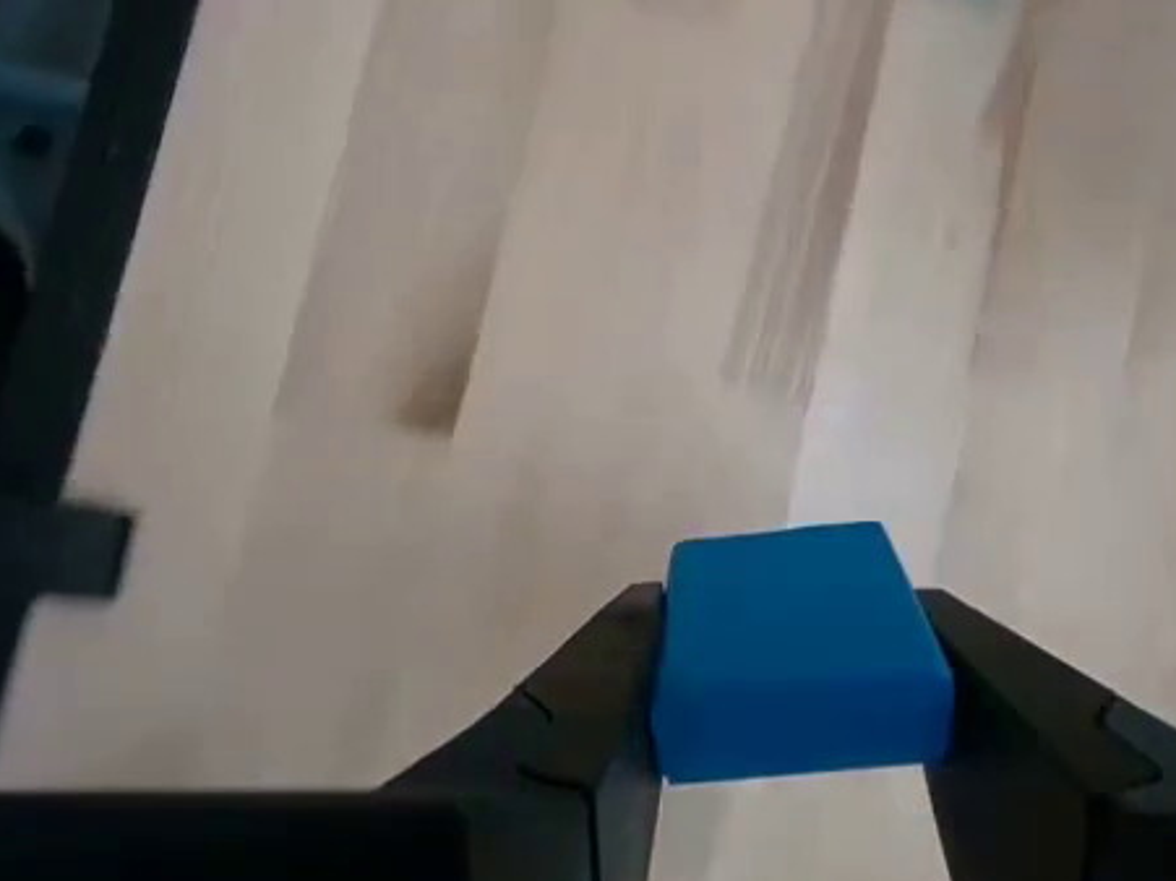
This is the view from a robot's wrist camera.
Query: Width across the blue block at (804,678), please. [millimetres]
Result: 28 mm
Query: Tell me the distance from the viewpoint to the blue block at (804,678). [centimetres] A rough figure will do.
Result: 8 cm
